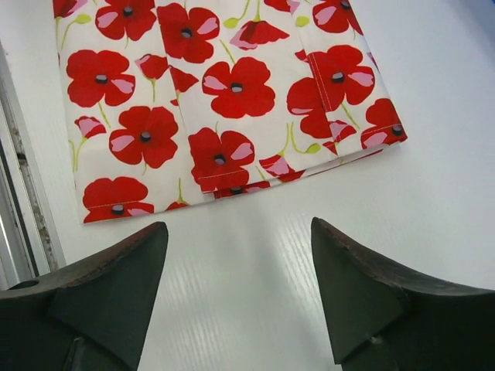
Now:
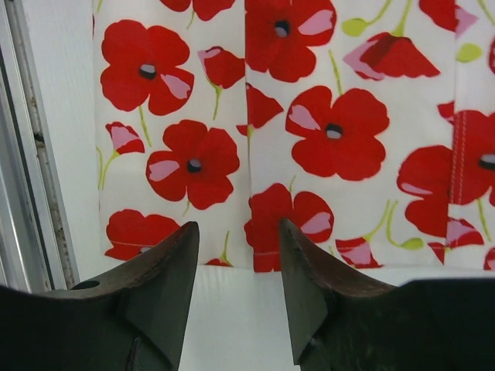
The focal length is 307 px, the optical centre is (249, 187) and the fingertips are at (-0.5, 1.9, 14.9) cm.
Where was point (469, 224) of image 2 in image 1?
[342, 122]
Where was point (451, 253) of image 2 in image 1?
[339, 145]
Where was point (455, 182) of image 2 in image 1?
[323, 97]
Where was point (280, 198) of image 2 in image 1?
[210, 138]
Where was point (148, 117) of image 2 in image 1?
[105, 108]
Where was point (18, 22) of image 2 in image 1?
[1, 76]
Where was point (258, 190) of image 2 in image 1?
[192, 132]
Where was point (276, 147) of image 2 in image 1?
[199, 105]
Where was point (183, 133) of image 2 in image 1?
[133, 115]
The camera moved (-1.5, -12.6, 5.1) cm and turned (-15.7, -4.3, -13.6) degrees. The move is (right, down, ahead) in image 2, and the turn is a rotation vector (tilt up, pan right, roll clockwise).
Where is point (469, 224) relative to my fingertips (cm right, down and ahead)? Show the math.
Same point in image 1: (342, 122)
Lens distortion: small
With the camera's turn undone = (342, 122) rotated by (15.7, 4.3, 13.6) degrees = (403, 55)
Shift in y = 55 - 224 = -169 px
Pixels from centre = 55 - 187 = -132 px
Depth = (focal length * move down - pixels from centre * move ahead) / shift = (307 * (-12.6) - (-132) * 5.1) / (-169) = (-3868.2 - (-673.2)) / (-169) = -3195 / (-169) = 18.9 cm
Right of the camera ~ 13.8 cm
Down from the camera ~ 2.3 cm
Offset = (right, down, depth) - fingertips = (13.8, 2.3, 18.9) - (-0.5, 1.9, 14.9) = (14.3, 0.4, 4.0) cm
Between the fingers? no
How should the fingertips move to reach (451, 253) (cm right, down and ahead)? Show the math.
Same point in image 1: (339, 145)
Lens distortion: small
With the camera's turn undone = (339, 145) rotated by (15.7, 4.3, 13.6) degrees = (391, 80)
Shift in y = 80 - 253 = -173 px
Pixels from centre = 80 - 187 = -107 px
Depth = (focal length * move down - pixels from centre * move ahead) / shift = (307 * (-12.6) - (-107) * 5.1) / (-173) = (-3868.2 - (-545.7)) / (-173) = -3322.5 / (-173) = 19.2 cm
Right of the camera ~ 12.8 cm
Down from the camera ~ 4.1 cm
Offset = (right, down, depth) - fingertips = (12.8, 4.1, 19.2) - (-0.5, 1.9, 14.9) = (13.3, 2.2, 4.3) cm
Between the fingers? no
